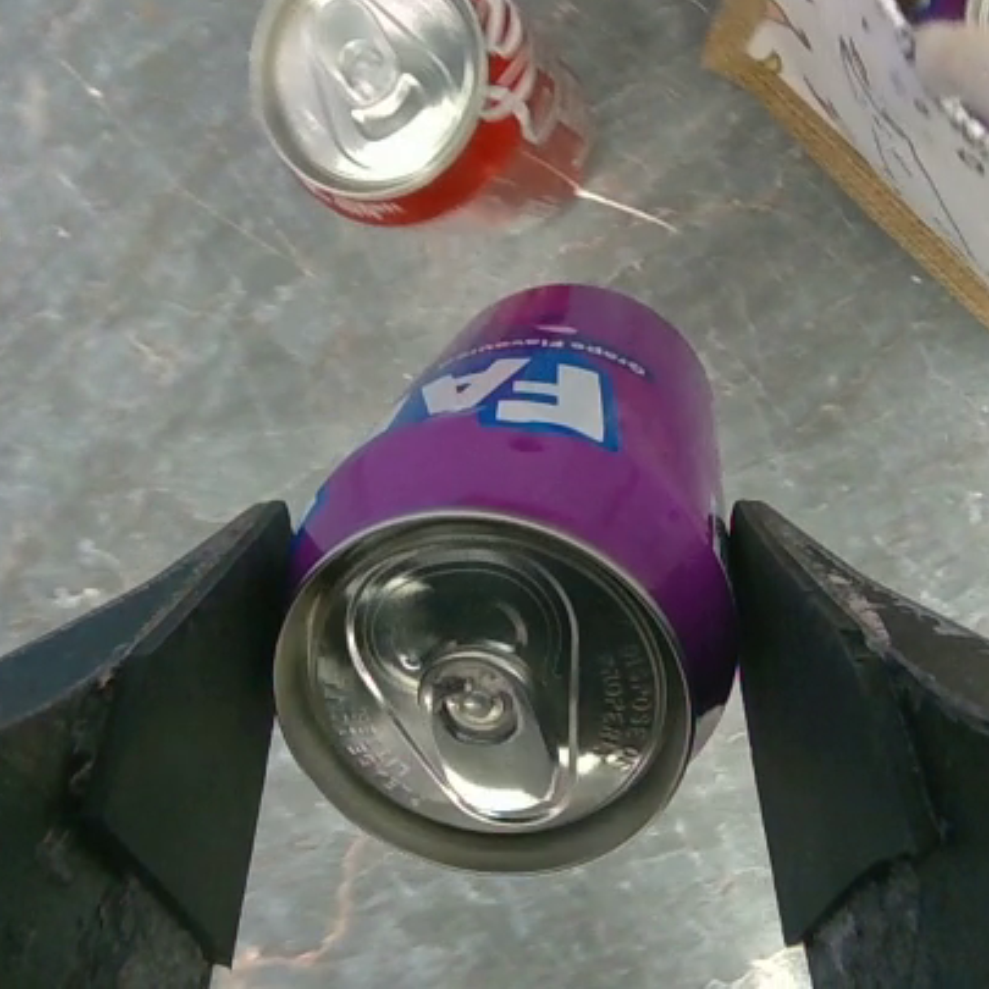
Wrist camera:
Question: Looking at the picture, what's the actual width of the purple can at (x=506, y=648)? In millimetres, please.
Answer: 55 millimeters.

